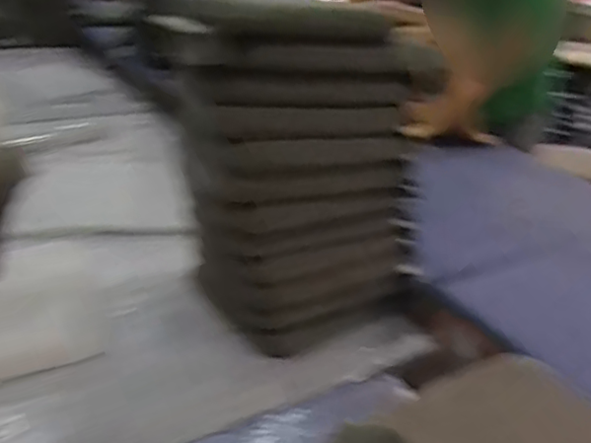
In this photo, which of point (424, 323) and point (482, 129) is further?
point (482, 129)

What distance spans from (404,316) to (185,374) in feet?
1.728

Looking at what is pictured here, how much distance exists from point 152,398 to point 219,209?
0.399 meters

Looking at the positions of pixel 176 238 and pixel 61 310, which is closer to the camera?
pixel 61 310

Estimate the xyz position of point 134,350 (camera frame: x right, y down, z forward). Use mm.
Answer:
(-346, 279, 1329)

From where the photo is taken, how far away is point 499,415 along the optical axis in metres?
0.973

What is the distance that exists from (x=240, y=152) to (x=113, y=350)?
51.4 centimetres

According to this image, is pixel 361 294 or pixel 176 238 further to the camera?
pixel 176 238

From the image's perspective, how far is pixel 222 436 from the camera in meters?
1.129

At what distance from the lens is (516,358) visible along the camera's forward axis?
1.049 metres

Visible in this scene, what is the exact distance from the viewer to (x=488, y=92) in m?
2.360

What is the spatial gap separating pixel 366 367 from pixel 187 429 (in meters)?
0.396

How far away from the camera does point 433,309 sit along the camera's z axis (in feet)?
4.771

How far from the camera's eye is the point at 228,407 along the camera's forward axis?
1.208m

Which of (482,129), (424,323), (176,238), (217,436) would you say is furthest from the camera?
(482,129)

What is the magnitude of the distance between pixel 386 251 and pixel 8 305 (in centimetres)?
83.2

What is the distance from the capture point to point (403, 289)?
1.424 metres

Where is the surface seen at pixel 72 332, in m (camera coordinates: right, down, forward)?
(-0.469, 0.235, 1.307)

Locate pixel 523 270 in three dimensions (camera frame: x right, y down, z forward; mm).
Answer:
(535, 116, 1410)

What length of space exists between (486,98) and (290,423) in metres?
1.689

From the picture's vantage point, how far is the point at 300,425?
1.158 metres

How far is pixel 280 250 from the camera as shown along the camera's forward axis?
4.312 ft

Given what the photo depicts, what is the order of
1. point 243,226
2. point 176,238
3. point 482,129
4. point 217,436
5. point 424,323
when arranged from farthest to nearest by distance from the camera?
1. point 482,129
2. point 176,238
3. point 424,323
4. point 243,226
5. point 217,436
